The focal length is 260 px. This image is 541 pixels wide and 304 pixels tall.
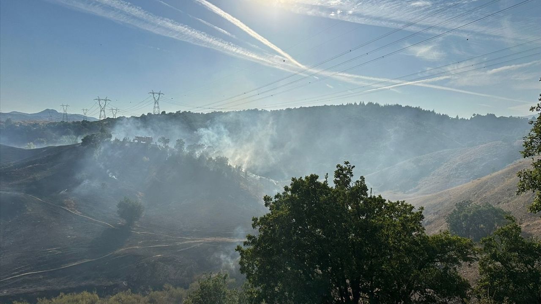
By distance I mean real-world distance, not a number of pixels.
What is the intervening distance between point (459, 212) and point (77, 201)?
93977mm

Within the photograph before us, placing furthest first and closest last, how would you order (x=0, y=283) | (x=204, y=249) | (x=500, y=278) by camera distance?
1. (x=204, y=249)
2. (x=0, y=283)
3. (x=500, y=278)

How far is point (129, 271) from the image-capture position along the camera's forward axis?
51031 mm

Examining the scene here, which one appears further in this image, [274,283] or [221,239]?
[221,239]

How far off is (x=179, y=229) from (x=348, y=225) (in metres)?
66.5

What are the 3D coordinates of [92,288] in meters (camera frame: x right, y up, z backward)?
(-30.81, -23.57, -45.56)

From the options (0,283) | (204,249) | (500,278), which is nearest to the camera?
(500,278)

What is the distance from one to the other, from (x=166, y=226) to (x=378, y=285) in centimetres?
6960

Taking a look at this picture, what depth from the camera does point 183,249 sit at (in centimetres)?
6072

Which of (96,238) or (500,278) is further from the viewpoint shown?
(96,238)

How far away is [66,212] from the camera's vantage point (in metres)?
70.0

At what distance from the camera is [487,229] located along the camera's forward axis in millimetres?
40156

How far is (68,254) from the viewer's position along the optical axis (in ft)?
179

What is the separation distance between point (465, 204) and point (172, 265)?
2295 inches

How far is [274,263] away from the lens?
1748 centimetres

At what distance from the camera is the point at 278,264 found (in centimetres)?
1717

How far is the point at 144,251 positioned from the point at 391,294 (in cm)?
5701

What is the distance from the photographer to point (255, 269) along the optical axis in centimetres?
1962

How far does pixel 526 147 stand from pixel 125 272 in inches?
2365

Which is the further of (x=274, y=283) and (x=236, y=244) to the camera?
(x=236, y=244)

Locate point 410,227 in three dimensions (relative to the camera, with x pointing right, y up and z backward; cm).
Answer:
(917, -497, -1725)

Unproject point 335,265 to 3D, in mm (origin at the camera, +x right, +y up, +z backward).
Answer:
(4016, -6979, -16203)

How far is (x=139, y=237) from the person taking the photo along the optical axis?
215ft
